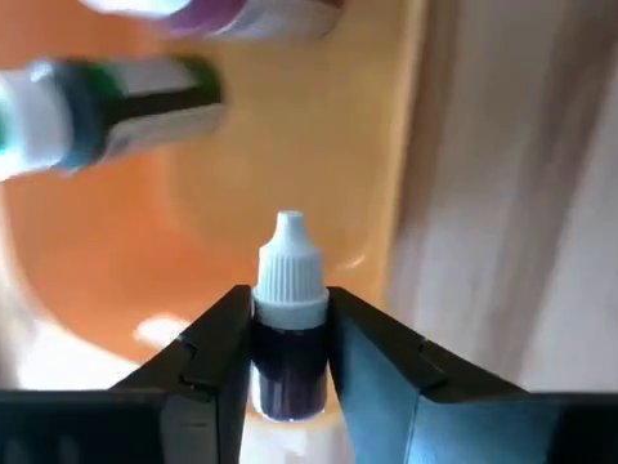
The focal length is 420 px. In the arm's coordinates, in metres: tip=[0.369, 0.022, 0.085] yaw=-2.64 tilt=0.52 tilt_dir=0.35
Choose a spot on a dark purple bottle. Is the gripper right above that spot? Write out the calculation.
Dark purple bottle: pixel (290, 367)
Going straight down, the gripper lands at: (293, 308)
Gap right in the image: about 0.007 m
Gap up in the image: about -0.006 m
Image right, in the arm's axes = (cos(yaw), sin(yaw)) = (cos(-2.64), sin(-2.64)) = (-0.877, -0.481)
Image up, in the arm's axes = (-sin(yaw), cos(yaw)) = (0.481, -0.877)
Move = gap right * image right + gap up * image up = 0.007 * (-0.877, -0.481) + (-0.006) * (0.481, -0.877) = (-0.009, 0.002) m
Target = tip + move = (0.369, 0.022) + (-0.009, 0.002) = (0.360, 0.024) m
Distance to move = sqrt((-0.009)^2 + 0.002^2) = 0.009 m
Lined up (within 0.02 m)? 0.009 < 0.02, so yes
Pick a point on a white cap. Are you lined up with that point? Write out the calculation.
White cap: pixel (291, 273)
Going straight down, the gripper lands at: (293, 308)
Gap right in the image: about 0.006 m
Gap up in the image: about 0.016 m
Image right, in the arm's axes = (cos(yaw), sin(yaw)) = (cos(-2.64), sin(-2.64)) = (-0.877, -0.481)
Image up, in the arm's axes = (-sin(yaw), cos(yaw)) = (0.481, -0.877)
Move = gap right * image right + gap up * image up = 0.006 * (-0.877, -0.481) + 0.016 * (0.481, -0.877) = (0.002, -0.017) m
Target = tip + move = (0.369, 0.022) + (0.002, -0.017) = (0.371, 0.005) m
Distance to move = sqrt(0.002^2 + (-0.017)^2) = 0.017 m
Lined up (within 0.02 m)? 0.017 < 0.02, so yes
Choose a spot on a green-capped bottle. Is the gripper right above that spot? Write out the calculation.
Green-capped bottle: pixel (59, 111)
Going straight down, the gripper lands at: (293, 308)
Gap right in the image: about -0.066 m
Gap up in the image: about 0.050 m
Image right, in the arm's axes = (cos(yaw), sin(yaw)) = (cos(-2.64), sin(-2.64)) = (-0.877, -0.481)
Image up, in the arm's axes = (-sin(yaw), cos(yaw)) = (0.481, -0.877)
Move = gap right * image right + gap up * image up = -0.066 * (-0.877, -0.481) + 0.050 * (0.481, -0.877) = (0.082, -0.012) m
Target = tip + move = (0.369, 0.022) + (0.082, -0.012) = (0.451, 0.010) m
Distance to move = sqrt(0.082^2 + (-0.012)^2) = 0.083 m
Lined up (within 0.02 m)? 0.083 >= 0.02, so no
